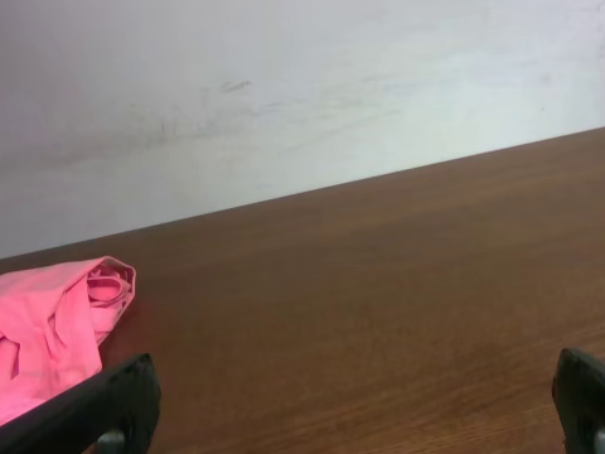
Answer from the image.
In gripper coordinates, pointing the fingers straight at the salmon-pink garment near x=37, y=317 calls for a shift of 28.2 centimeters left and 15.4 centimeters down.
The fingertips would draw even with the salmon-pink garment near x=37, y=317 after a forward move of 21.3 centimeters.
